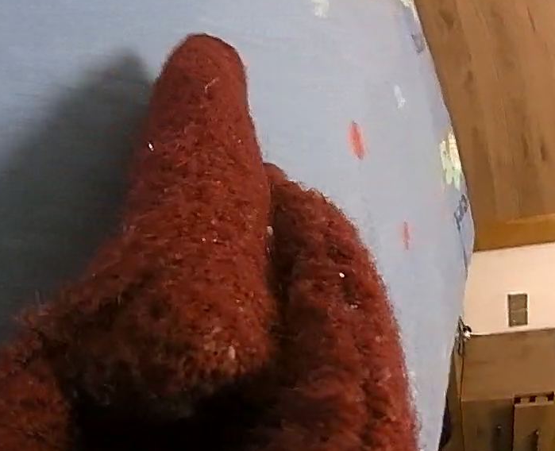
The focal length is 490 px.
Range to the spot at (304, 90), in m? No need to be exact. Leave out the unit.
0.44
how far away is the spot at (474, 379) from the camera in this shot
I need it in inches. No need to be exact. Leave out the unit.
72
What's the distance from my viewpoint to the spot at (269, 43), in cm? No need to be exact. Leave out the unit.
39
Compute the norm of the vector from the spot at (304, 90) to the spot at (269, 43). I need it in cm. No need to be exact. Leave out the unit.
7
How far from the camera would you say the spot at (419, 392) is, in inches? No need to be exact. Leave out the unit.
31
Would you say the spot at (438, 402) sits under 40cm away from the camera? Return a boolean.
False
